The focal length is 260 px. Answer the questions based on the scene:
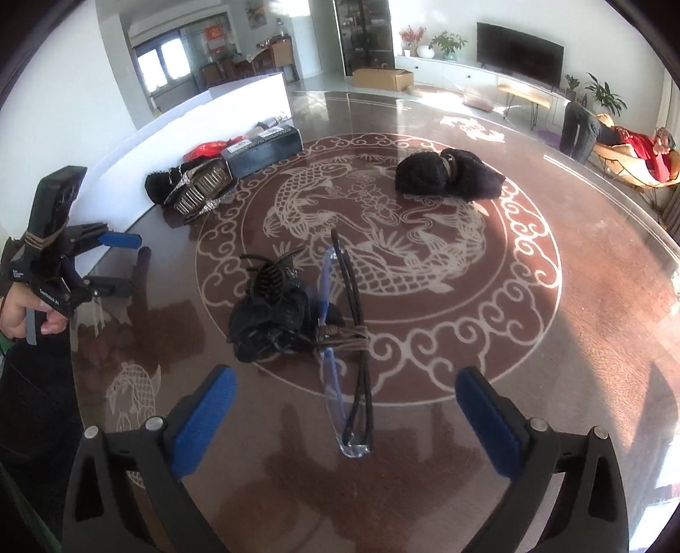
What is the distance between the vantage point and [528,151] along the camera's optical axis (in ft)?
0.920

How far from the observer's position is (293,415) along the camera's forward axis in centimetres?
13.5

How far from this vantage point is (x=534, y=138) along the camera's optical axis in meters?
1.382

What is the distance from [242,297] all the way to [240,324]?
0.053 metres

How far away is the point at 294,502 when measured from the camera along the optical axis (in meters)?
0.106

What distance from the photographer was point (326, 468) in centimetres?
11.6

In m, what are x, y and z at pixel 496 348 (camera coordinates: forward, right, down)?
(0.140, 0.094, 0.035)

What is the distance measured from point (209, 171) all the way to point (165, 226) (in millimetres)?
107

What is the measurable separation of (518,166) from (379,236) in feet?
0.775

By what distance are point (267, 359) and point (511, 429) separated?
139 millimetres

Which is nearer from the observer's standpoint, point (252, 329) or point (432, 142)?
point (252, 329)

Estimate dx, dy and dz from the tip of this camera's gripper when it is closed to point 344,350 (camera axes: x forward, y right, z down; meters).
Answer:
(0.025, -0.001, -0.002)

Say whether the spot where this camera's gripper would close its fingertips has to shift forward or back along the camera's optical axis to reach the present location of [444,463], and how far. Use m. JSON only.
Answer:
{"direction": "back", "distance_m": 0.020}

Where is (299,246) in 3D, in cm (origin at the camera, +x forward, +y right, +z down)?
(20.6, -3.6, -3.6)

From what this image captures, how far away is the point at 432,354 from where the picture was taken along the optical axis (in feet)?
0.477

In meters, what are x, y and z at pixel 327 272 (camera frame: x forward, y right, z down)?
(0.185, -0.012, -0.014)

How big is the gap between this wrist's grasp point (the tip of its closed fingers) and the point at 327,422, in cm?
3.7

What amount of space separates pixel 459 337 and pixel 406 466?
8.2cm

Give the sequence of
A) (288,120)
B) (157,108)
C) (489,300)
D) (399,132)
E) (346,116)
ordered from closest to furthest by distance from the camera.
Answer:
(489,300), (399,132), (346,116), (288,120), (157,108)

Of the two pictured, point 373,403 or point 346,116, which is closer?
point 373,403

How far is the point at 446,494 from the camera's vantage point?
0.099m

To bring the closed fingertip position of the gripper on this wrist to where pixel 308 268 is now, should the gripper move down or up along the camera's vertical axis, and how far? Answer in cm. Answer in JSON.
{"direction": "up", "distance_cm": 5.4}

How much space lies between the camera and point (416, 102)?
0.415 meters

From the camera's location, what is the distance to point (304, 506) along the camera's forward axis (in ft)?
0.342

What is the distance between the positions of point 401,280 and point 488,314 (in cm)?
6.4

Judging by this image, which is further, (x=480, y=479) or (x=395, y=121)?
(x=395, y=121)

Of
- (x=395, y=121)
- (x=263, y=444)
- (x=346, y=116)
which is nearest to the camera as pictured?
(x=263, y=444)
